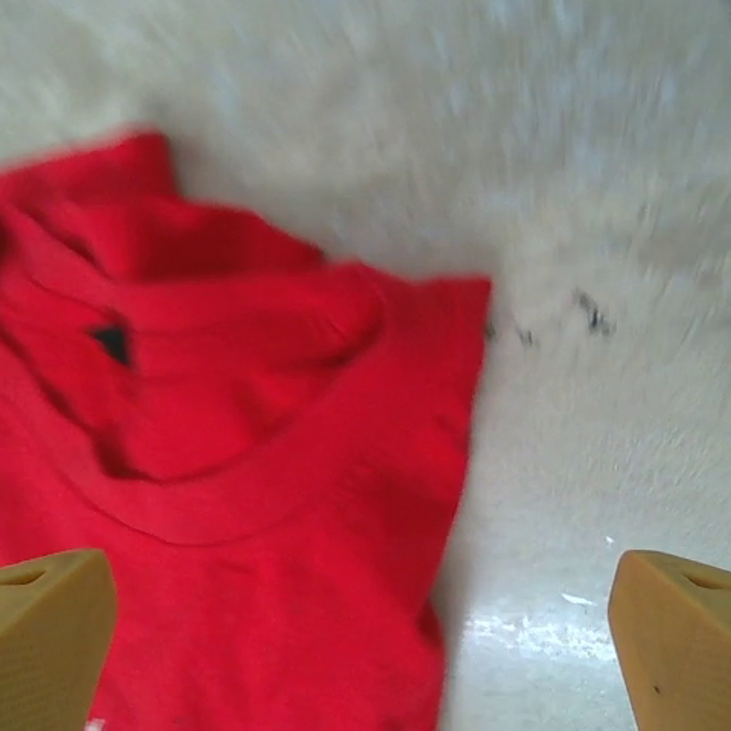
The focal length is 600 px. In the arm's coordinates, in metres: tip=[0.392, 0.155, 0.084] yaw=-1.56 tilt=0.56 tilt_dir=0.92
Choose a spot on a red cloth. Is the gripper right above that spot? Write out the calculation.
Red cloth: pixel (264, 471)
Spot straight below the gripper: (480, 462)
Error right in the image ~ -0.049 m
Error up in the image ~ -0.001 m
Image right, in the arm's axes = (cos(yaw), sin(yaw)) = (cos(-1.56), sin(-1.56)) = (0.011, -1.000)
Image up, in the arm's axes = (-sin(yaw), cos(yaw)) = (1.000, 0.011)
Move = error right * image right + error up * image up = -0.049 * (0.011, -1.000) + (-0.001) * (1.000, 0.011) = (-0.002, 0.049) m
Target = tip + move = (0.392, 0.155) + (-0.002, 0.049) = (0.390, 0.204) m
Length of the move = sqrt((-0.002)**2 + 0.049**2) = 0.049 m
Lined up (within 0.02 m)? 0.049 >= 0.02, so no
